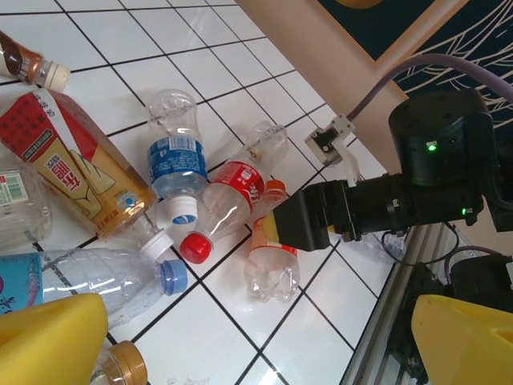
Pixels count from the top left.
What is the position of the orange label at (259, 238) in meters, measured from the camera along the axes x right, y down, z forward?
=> (0.005, 0.049, 0.354)
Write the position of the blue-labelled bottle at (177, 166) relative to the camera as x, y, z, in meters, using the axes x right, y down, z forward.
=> (-0.081, -0.029, 0.333)
